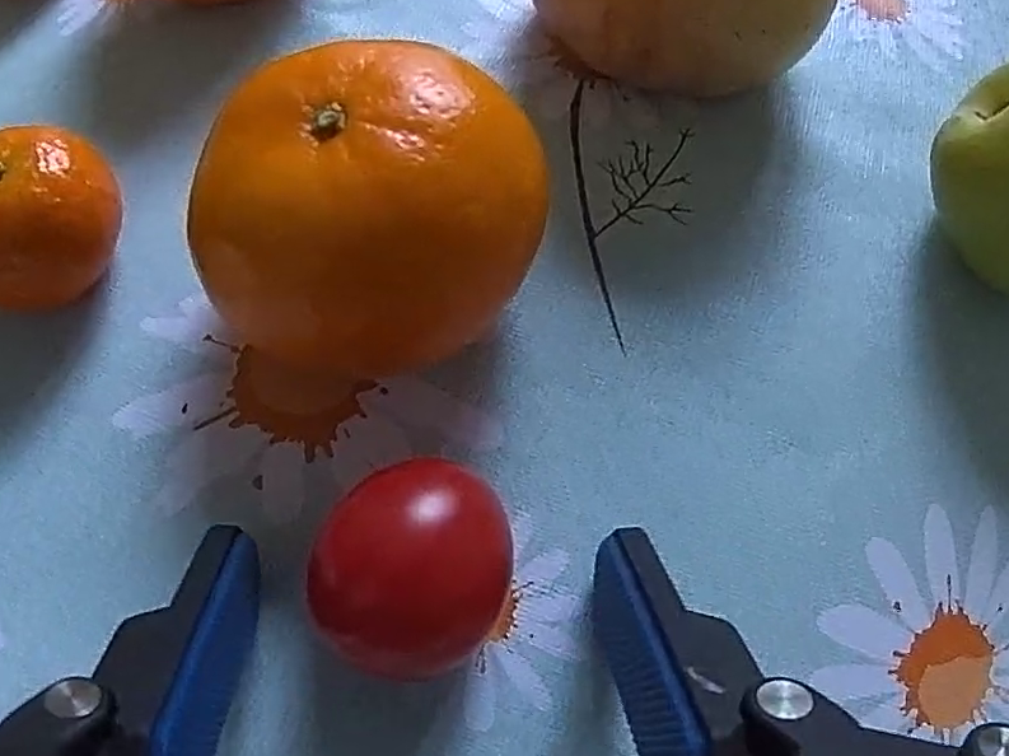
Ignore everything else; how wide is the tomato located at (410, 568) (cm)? ~2.9 cm
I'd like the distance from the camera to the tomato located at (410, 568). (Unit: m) ~0.101 m
